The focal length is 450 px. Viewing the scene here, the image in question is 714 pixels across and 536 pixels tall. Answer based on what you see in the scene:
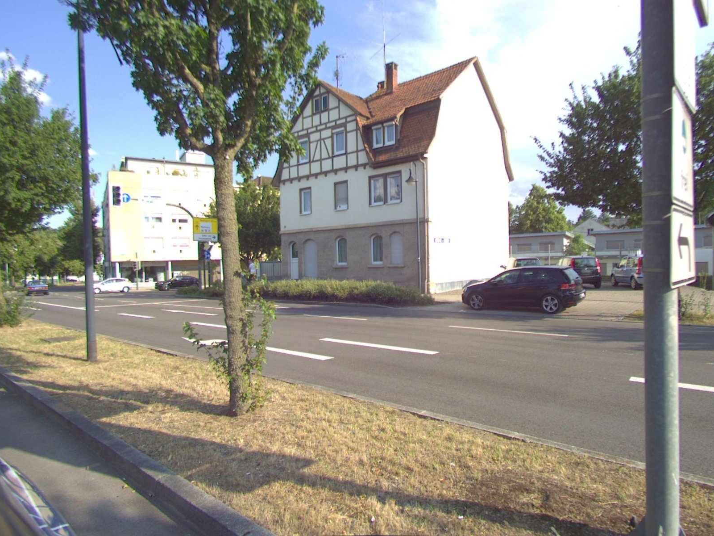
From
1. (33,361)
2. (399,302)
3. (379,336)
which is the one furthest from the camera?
(399,302)

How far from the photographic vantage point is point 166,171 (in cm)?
5580

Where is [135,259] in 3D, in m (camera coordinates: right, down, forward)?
(-24.72, -0.93, 51.09)

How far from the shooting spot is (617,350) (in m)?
7.89

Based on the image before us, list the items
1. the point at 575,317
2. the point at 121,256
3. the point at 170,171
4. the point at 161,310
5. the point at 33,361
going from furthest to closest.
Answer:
the point at 170,171 → the point at 121,256 → the point at 161,310 → the point at 575,317 → the point at 33,361

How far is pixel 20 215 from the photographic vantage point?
11599 millimetres

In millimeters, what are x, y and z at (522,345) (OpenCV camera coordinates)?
(3246, 1472, 8560)

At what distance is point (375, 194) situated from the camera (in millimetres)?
23333

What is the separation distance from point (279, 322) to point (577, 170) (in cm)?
1028

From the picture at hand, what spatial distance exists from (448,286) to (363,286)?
4513 millimetres

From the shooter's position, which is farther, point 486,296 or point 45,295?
point 45,295

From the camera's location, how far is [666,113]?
1.89 m

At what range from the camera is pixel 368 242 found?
23391 mm

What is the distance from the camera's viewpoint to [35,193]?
10585 mm

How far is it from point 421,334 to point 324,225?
51.3ft

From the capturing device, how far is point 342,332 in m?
11.5

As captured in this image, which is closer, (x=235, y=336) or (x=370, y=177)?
(x=235, y=336)

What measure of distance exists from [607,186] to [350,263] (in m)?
14.1

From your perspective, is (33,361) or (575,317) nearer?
(33,361)

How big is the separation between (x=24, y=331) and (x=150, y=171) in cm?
4764

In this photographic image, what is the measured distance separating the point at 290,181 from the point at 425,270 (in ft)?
36.1

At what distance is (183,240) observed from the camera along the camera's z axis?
54.8 m

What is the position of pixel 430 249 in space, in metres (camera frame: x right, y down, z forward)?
(3.52, -0.83, 20.96)
